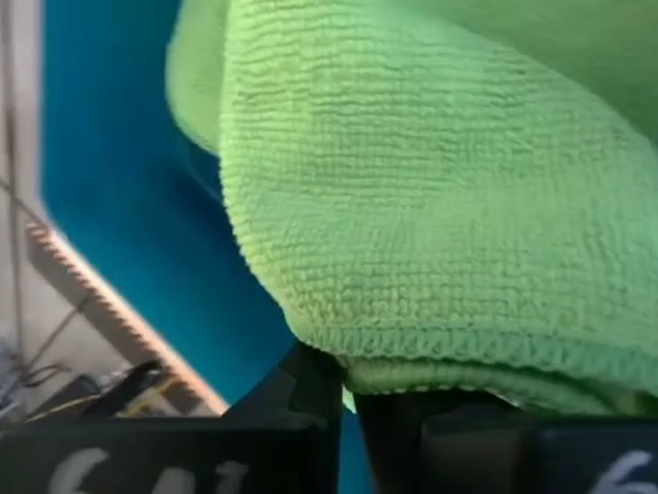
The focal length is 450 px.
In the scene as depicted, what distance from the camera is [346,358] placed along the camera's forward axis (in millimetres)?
79

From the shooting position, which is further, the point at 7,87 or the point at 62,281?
the point at 62,281

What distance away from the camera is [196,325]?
177 millimetres

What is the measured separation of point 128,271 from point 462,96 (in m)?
0.144

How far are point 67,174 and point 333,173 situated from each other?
0.407 ft

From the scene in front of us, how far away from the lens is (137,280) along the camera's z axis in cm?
17.6

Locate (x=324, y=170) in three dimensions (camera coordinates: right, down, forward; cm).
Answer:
(-0.1, -1.6, 9.1)

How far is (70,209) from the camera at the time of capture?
0.567 feet

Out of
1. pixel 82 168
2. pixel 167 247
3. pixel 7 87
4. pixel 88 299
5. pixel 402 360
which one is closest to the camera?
pixel 402 360

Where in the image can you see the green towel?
(448, 206)

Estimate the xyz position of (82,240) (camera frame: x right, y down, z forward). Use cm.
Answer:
(-10.0, -0.3, 17.3)

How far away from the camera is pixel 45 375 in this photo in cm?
342.1

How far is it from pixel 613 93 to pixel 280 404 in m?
0.102

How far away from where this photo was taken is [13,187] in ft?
7.845

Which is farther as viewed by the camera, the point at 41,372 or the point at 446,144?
the point at 41,372

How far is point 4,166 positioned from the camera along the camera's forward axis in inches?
91.22

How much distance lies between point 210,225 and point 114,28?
0.315ft

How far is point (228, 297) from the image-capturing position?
0.624 feet
